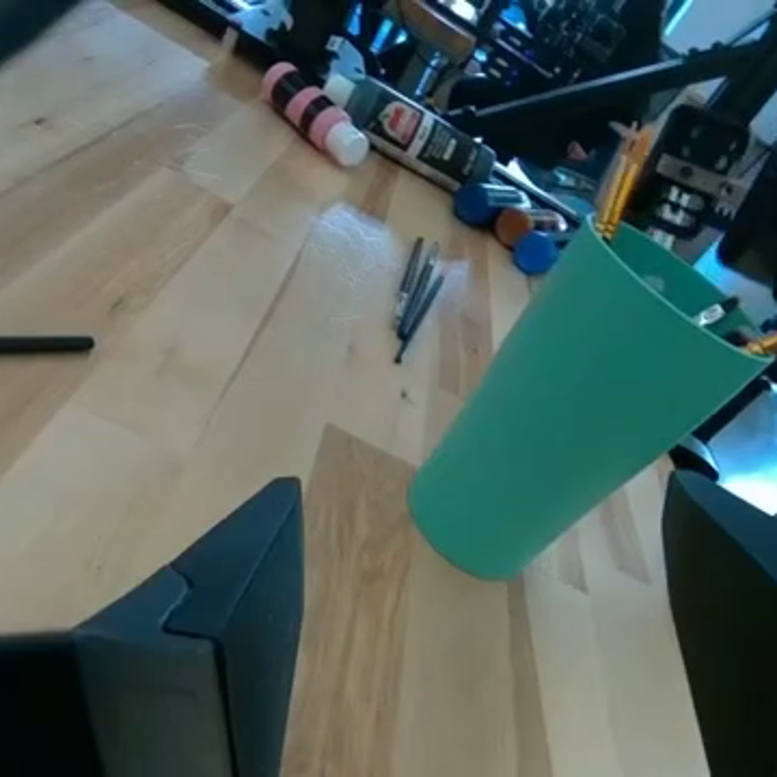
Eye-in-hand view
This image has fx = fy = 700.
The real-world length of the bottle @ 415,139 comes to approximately 16.0 cm.
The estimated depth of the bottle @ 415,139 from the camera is 60.1 cm.
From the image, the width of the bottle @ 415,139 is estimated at 4.8 cm.
